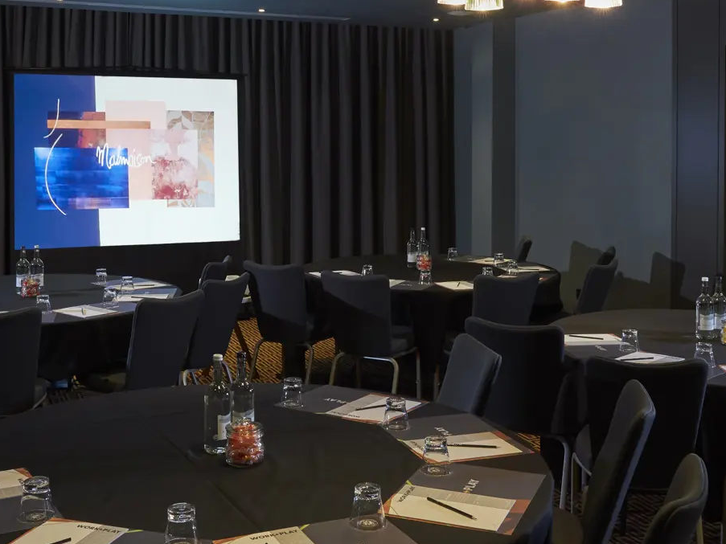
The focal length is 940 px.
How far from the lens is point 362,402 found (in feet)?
9.26

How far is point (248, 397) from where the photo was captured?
2.30 meters

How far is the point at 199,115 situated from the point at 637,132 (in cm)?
374

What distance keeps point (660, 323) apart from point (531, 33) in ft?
15.3

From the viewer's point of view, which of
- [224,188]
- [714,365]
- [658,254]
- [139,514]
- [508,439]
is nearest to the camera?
[139,514]

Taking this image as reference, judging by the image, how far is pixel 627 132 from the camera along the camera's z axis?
751 cm

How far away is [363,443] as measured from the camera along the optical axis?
2405 mm

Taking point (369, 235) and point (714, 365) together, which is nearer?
point (714, 365)

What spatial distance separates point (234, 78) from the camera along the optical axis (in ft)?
27.8

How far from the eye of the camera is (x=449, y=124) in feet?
30.9

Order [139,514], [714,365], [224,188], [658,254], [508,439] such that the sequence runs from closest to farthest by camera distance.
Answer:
[139,514] → [508,439] → [714,365] → [658,254] → [224,188]

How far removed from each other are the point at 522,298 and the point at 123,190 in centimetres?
430

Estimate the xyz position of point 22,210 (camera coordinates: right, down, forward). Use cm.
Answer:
(-283, -51, 774)

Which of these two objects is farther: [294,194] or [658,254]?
[294,194]

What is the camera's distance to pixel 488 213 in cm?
880

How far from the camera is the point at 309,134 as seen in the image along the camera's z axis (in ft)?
29.3

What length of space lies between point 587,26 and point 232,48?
3091 millimetres

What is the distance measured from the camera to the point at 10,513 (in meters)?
1.87

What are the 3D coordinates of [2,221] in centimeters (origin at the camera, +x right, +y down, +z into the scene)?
(-301, -42, 775)

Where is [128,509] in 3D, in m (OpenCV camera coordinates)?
(-0.48, 0.48, 1.91)

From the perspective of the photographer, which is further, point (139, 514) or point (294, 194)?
point (294, 194)

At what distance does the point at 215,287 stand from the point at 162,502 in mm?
2773

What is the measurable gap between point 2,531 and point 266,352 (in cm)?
556
